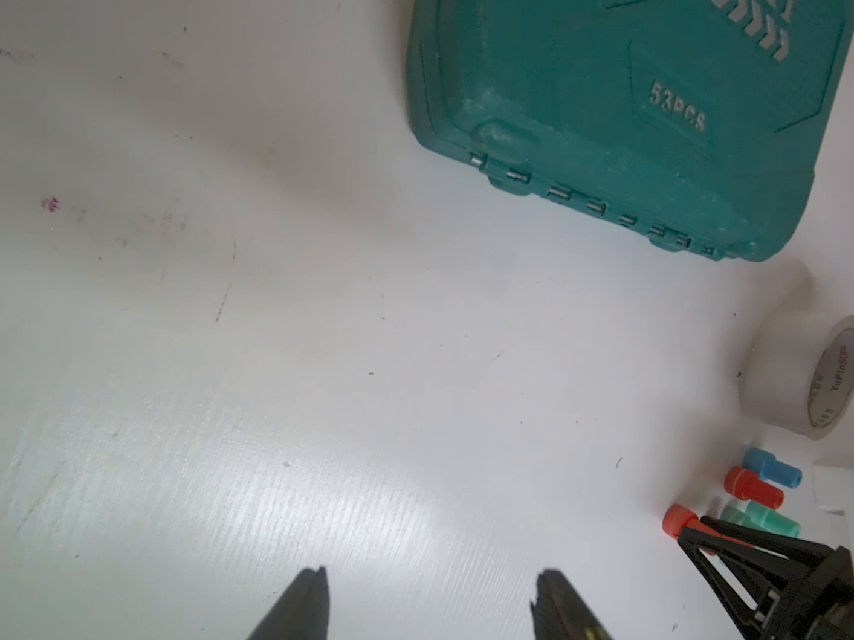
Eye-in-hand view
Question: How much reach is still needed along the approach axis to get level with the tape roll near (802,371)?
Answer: 8.4 in

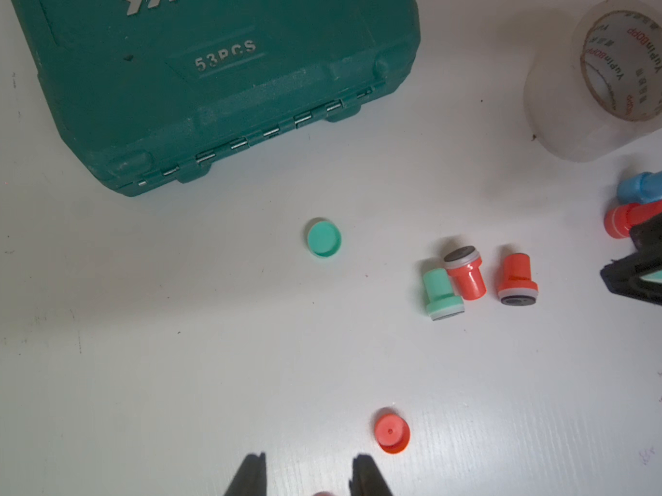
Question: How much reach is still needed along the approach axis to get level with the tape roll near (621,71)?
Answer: 10.1 in

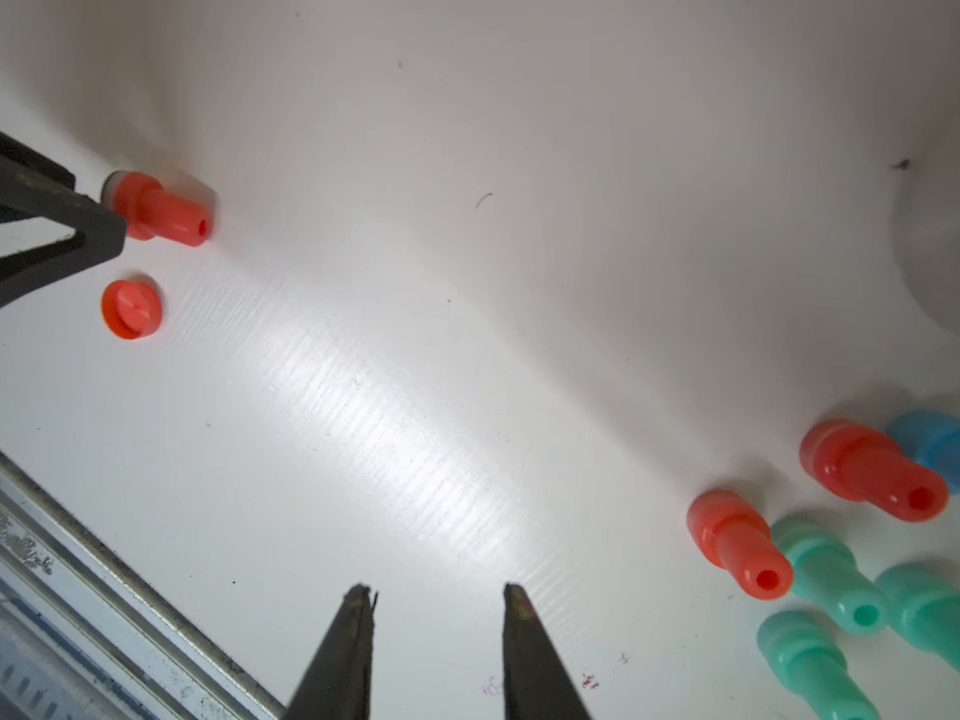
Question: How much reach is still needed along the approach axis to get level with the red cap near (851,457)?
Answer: 2.5 in

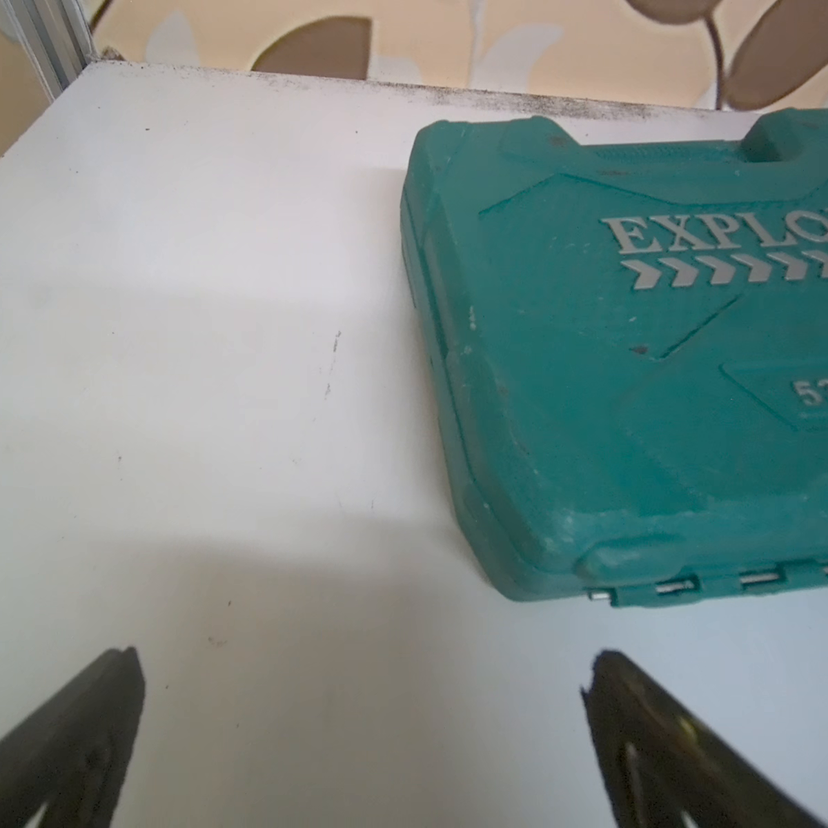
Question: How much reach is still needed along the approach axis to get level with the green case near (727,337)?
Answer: 3.0 in

